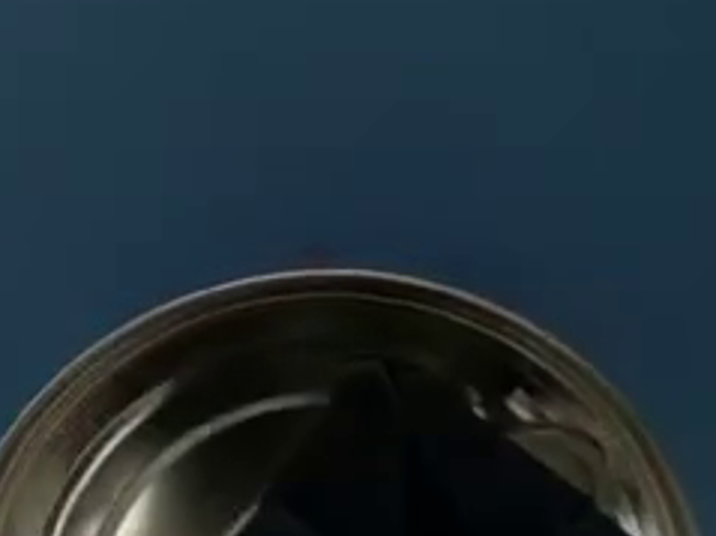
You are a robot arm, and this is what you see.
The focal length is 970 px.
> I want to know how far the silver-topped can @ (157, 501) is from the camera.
Around 133 mm
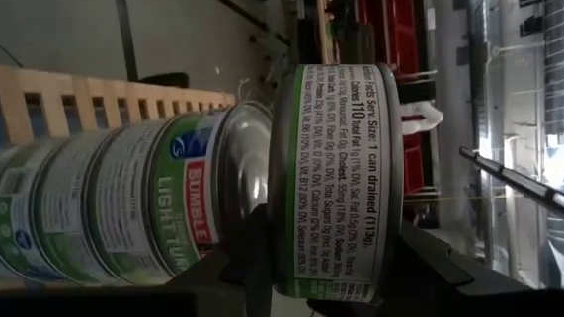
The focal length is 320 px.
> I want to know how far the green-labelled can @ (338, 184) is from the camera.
Around 80 mm
